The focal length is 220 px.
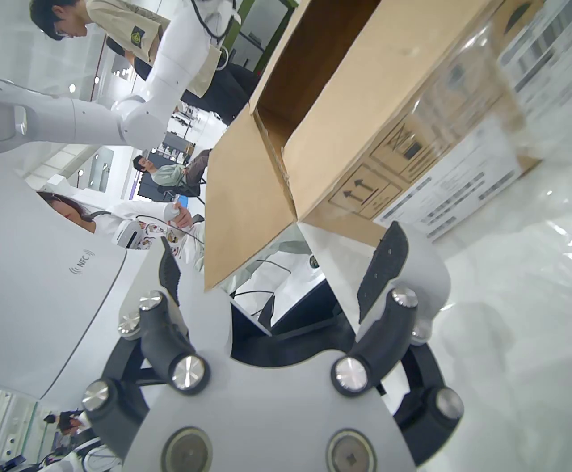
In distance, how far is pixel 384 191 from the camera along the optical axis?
0.151 meters

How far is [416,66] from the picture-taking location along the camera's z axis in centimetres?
10.1

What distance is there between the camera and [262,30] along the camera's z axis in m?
1.525

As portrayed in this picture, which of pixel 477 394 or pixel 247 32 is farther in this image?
pixel 247 32

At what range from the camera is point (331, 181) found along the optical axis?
5.52 inches

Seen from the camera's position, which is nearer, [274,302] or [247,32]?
[274,302]

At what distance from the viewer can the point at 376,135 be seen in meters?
0.117

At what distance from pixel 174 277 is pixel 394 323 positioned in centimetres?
9.4

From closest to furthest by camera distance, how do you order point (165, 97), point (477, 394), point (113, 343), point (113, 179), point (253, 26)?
point (477, 394) < point (113, 343) < point (165, 97) < point (253, 26) < point (113, 179)

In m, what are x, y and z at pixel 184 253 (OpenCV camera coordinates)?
(-0.371, 0.101, 0.878)

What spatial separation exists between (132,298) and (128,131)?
0.556m

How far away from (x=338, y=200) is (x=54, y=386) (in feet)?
1.120

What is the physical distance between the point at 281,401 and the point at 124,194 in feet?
18.692

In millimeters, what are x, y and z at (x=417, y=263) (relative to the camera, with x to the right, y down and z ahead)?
(52, 13, 76)

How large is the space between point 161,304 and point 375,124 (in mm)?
136

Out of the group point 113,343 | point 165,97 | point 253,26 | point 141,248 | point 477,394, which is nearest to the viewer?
point 477,394

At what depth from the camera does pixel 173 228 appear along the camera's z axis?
0.881m

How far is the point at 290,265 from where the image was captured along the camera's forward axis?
855 mm

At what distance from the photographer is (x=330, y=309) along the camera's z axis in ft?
2.362

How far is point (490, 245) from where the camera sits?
0.581 feet

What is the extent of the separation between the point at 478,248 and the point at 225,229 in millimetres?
251

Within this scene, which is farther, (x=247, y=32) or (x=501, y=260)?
(x=247, y=32)

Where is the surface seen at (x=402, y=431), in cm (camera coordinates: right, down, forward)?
(3.7, 5.8, 5.6)
